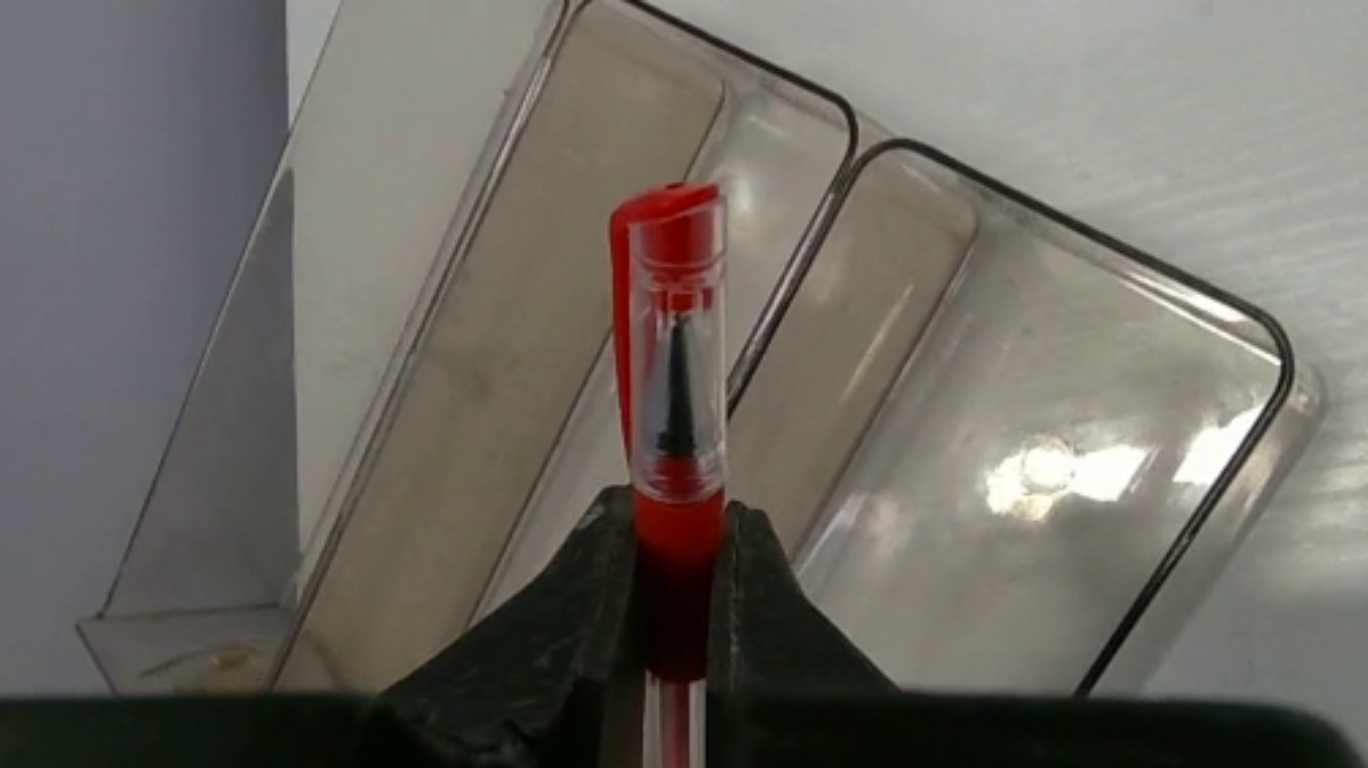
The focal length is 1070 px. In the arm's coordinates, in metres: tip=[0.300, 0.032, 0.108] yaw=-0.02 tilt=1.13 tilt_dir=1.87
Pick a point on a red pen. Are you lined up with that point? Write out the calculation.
Red pen: pixel (666, 232)
Spot straight below the gripper: (950, 544)
Error right in the image ≈ 0.030 m (measured in the arm's xy plane; from this camera angle, the point appears left of the landing spot)
Error up in the image ≈ 0.025 m
Image right, in the arm's axes = (cos(yaw), sin(yaw)) = (cos(-0.02), sin(-0.02)) = (1.000, -0.020)
Image up, in the arm's axes = (-sin(yaw), cos(yaw)) = (0.020, 1.000)
Move = error right · image right + error up · image up = 0.030 · (1.000, -0.020) + 0.025 · (0.020, 1.000) = (0.030, 0.024) m
Target = tip + move = (0.300, 0.032) + (0.030, 0.024) = (0.330, 0.056) m
Distance to move = √(0.030² + 0.024²) = 0.038 m
Lined up (within 0.02 m)? 0.038 ≥ 0.02, so no
